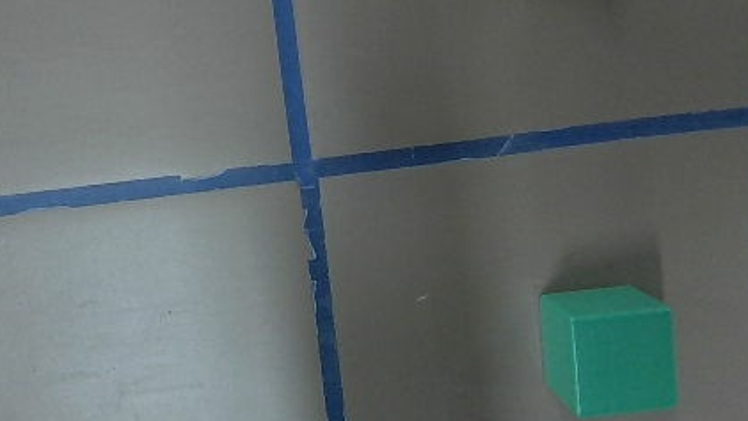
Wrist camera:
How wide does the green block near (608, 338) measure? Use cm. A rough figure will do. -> The green block near (608, 338): about 6 centimeters.
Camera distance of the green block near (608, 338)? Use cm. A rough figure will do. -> 39 centimeters or so.
